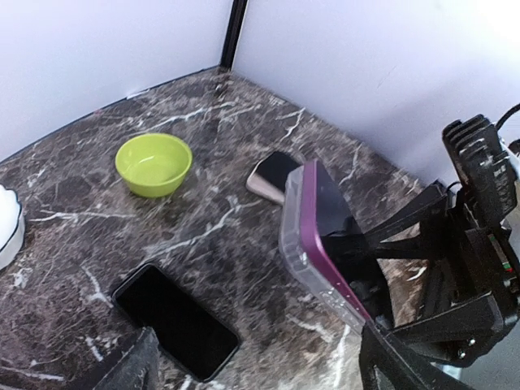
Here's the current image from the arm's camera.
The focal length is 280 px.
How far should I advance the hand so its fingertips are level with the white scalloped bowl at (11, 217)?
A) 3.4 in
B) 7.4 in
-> B)
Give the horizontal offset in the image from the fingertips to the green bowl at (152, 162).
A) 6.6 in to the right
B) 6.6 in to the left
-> B)
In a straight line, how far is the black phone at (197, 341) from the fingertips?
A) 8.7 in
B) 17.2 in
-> A)
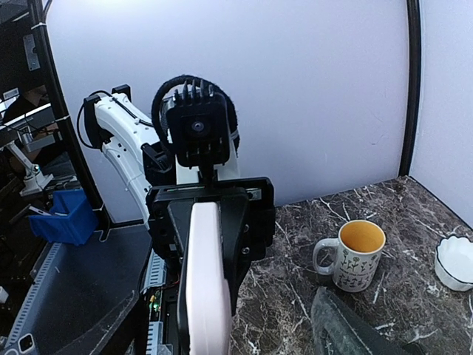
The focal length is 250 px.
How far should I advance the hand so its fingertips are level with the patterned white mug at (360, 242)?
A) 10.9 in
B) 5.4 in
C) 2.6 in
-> A)
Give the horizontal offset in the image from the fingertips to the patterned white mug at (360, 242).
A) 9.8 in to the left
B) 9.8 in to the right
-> B)
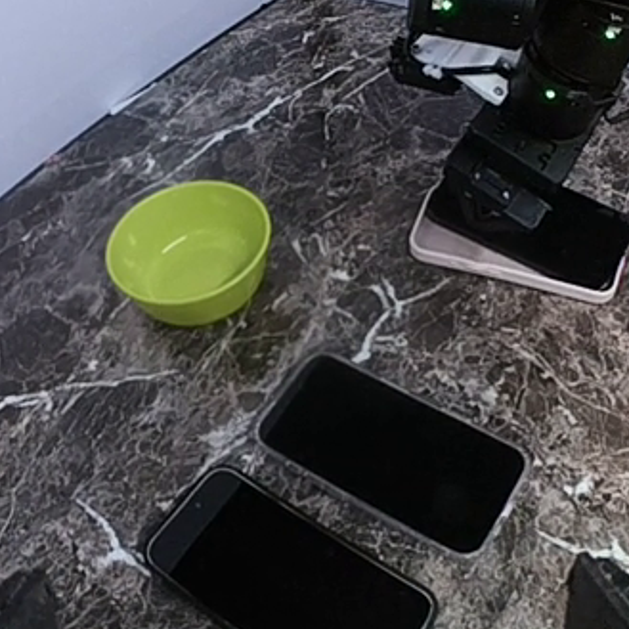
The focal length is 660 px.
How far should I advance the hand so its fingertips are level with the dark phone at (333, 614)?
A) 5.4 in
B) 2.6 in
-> A)
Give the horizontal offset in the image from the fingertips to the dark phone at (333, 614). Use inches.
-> 0.6 in to the right
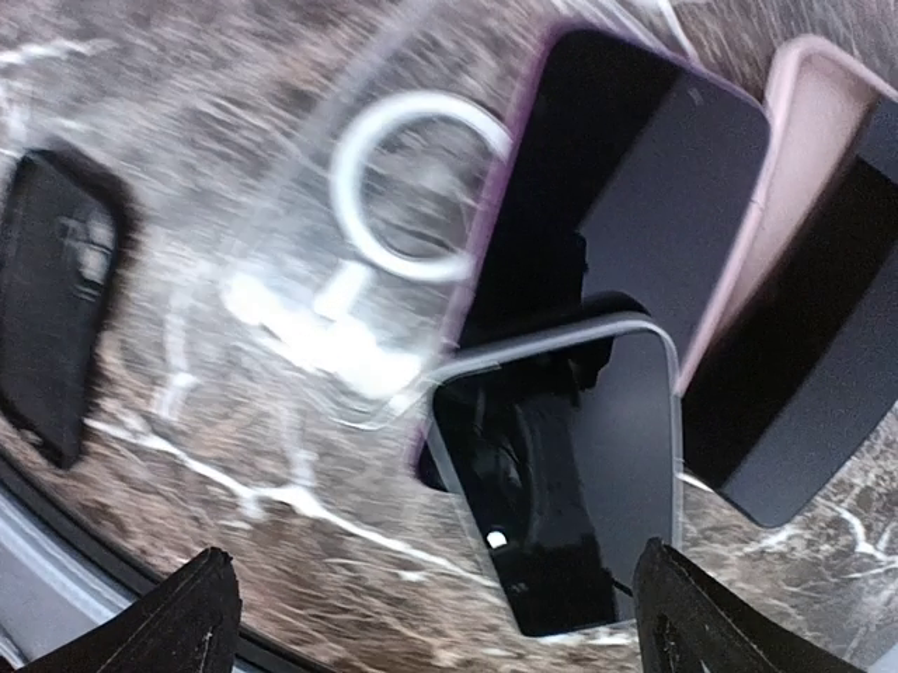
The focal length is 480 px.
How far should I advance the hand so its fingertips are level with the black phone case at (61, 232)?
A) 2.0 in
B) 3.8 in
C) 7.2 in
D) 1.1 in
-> B)
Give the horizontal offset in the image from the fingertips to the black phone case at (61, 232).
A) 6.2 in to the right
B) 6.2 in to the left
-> B)
